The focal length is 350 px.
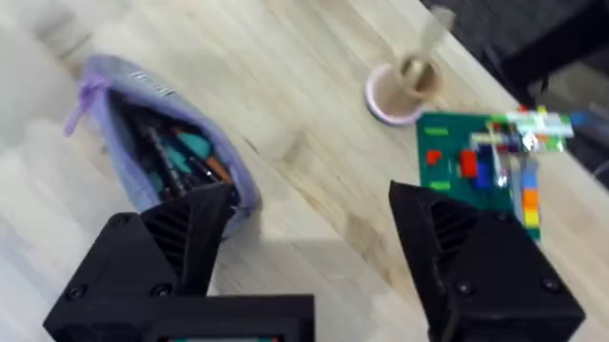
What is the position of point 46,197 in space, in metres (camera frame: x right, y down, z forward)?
(-0.269, 0.032, 0.356)

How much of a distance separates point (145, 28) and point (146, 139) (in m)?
0.149

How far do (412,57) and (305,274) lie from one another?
269mm

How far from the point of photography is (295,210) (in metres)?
0.399

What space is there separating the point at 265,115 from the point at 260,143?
0.117 ft

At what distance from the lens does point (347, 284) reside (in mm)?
394

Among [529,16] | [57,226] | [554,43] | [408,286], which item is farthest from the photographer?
[529,16]

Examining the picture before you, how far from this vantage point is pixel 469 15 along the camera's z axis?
1565mm

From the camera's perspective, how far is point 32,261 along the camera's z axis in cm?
34.4

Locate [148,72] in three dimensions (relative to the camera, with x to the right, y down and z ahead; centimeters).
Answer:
(-18.3, -10.8, 39.9)

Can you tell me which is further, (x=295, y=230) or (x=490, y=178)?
(x=490, y=178)

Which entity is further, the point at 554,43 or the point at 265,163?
the point at 554,43

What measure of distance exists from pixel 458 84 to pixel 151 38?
1.292 ft

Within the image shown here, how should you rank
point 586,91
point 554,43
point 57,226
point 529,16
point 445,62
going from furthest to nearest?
1. point 529,16
2. point 586,91
3. point 554,43
4. point 445,62
5. point 57,226

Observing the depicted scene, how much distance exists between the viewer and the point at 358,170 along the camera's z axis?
1.387 ft

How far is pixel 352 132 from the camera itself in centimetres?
43.1

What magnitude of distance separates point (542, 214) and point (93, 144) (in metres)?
0.552

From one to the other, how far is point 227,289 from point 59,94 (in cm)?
27.9

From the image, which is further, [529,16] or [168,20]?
[529,16]

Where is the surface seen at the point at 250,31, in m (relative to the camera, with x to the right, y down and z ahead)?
(-0.072, -0.167, 0.431)

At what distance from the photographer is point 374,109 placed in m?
0.427

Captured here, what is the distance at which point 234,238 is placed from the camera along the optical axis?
382mm

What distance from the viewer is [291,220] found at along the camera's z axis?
0.397m
